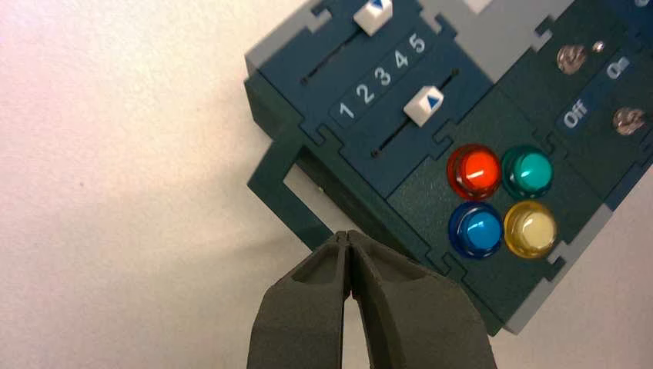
Would you say the switch located at [570, 58] or the sliders located at [423, 104] is farther from the camera?
Answer:
the switch
What would a ruler say the sliders located at [423, 104] is, lengthwise?
Answer:
approx. 21 millimeters
I need the width of the switch located at [570, 58].
Answer:
approx. 19 millimeters
What's the camera's distance to the strip located at [381, 75]?
Answer:
approx. 191 millimeters
